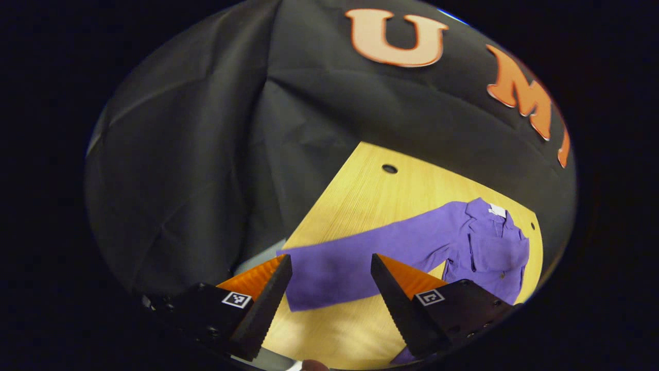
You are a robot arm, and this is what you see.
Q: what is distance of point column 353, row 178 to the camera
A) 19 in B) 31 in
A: A
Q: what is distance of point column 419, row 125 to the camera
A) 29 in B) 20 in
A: B
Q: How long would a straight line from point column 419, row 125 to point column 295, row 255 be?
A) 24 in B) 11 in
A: A
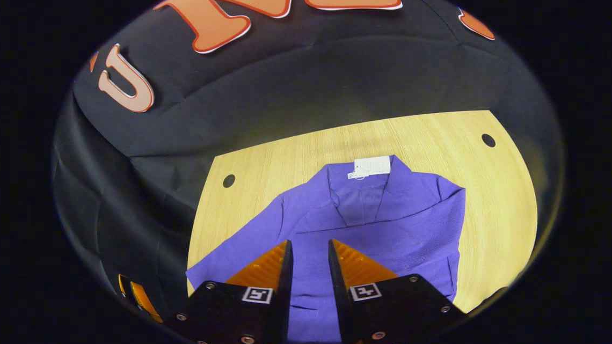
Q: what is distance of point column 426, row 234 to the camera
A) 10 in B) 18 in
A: A
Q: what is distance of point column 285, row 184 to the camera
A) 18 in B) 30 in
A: A
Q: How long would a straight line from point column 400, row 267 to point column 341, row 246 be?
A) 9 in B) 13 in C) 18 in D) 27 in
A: A
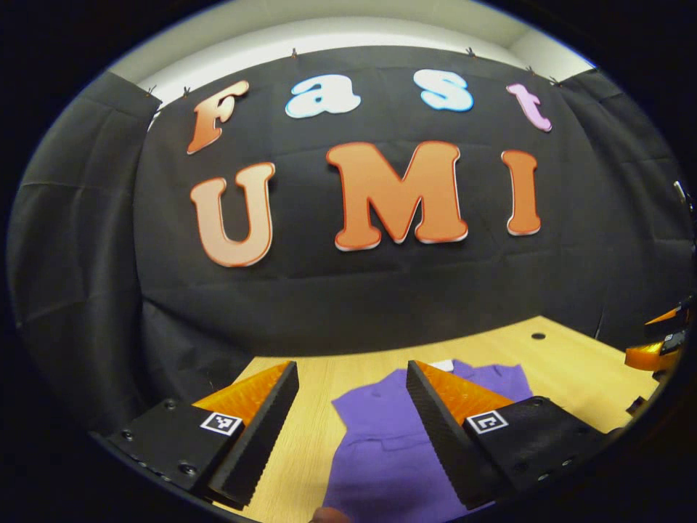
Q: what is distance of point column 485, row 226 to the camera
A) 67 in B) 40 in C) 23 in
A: C
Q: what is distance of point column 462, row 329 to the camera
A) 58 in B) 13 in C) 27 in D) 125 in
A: C
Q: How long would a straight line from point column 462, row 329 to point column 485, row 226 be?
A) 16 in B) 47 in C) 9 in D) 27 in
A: A
